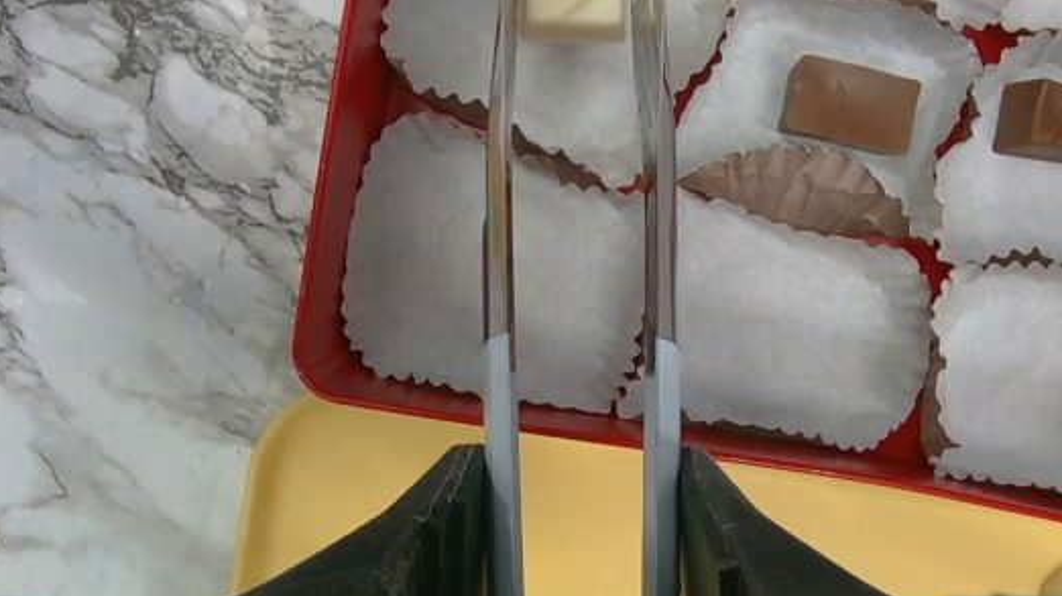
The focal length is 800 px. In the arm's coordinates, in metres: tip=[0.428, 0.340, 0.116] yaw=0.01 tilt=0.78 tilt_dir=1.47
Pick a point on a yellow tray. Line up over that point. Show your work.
Yellow tray: at (330, 466)
Where the gripper would land: (573, 428)
Error right in the picture ≈ -0.069 m
Error up in the picture ≈ -0.018 m
Picture right, in the arm's axes = (cos(yaw), sin(yaw)) = (cos(0.01), sin(0.01)) = (1.000, 0.010)
Picture up, in the arm's axes = (-sin(yaw), cos(yaw)) = (-0.010, 1.000)
Move = error right × picture right + error up × picture up = -0.069 × (1.000, 0.010) + (-0.018) × (-0.010, 1.000) = (-0.069, -0.019) m
New position = tip + move = (0.428, 0.340) + (-0.069, -0.019) = (0.359, 0.321) m
Distance to move = √((-0.069)² + (-0.019)²) = 0.072 m
Lined up to begin with (within 0.02 m)? 0.072 ≥ 0.02, so no
